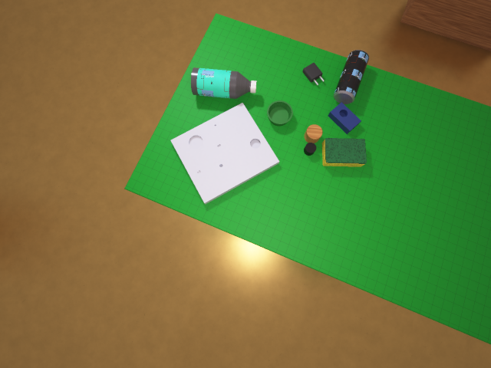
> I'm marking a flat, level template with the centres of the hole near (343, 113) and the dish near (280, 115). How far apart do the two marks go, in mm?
about 162 millimeters
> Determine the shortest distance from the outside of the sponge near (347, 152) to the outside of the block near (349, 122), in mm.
about 24 millimeters
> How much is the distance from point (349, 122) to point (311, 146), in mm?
about 119 millimeters
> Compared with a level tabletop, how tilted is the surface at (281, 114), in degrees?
about 0 degrees
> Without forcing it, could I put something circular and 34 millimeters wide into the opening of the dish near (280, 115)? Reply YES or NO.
YES
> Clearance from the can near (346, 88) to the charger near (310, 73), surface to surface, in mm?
about 36 millimeters
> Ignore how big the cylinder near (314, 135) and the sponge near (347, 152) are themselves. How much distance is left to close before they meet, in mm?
about 11 millimeters
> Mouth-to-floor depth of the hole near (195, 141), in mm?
about 6 millimeters
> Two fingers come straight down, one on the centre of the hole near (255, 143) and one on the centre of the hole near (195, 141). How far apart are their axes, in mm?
about 149 millimeters
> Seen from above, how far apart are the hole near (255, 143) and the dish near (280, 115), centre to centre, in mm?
about 103 millimeters
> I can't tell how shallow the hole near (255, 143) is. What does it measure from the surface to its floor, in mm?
about 10 millimeters
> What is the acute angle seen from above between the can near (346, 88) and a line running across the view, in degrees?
about 68 degrees
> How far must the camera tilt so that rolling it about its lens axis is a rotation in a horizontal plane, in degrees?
about 12 degrees
